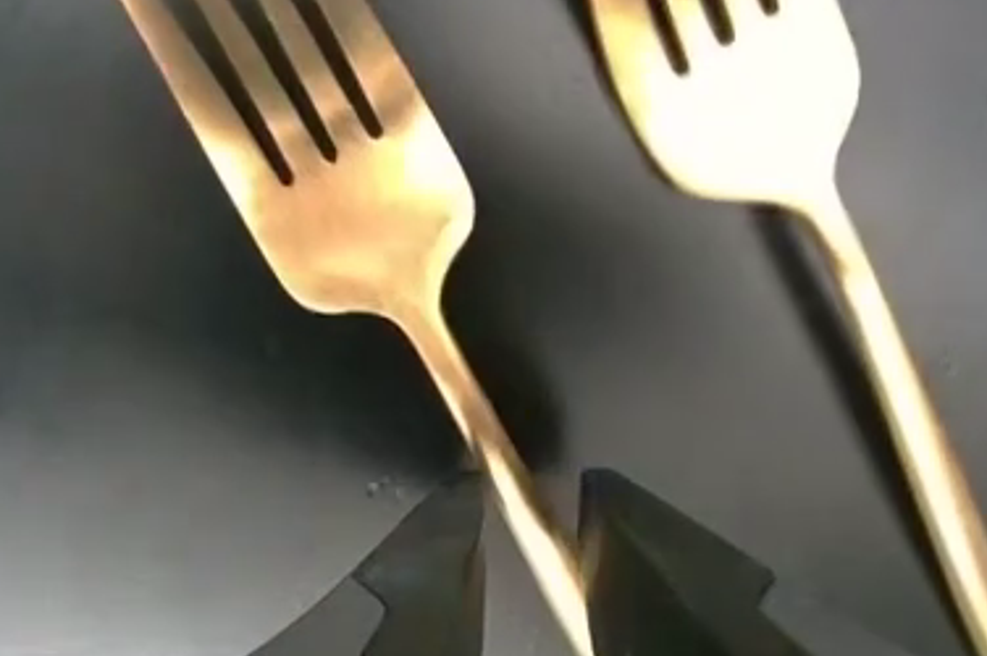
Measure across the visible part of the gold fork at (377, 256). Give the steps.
Physical size ≈ 2.3 cm
Opposite edges: (298, 301), (471, 203)
Size in the image = √((471 − 298)² + (301 − 203)²) = 199 px
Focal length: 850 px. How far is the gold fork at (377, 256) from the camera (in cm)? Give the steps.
Distance = focal length × physical size ÷ size in the image = 850 × 2.3 ÷ 199 = 9.8 cm
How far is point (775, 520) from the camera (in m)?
0.131
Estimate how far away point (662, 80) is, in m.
0.097
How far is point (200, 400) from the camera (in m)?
0.107
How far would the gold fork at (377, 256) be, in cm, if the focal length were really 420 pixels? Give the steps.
Distance = focal length × physical size ÷ size in the image = 420 × 2.3 ÷ 199 = 4.9 cm
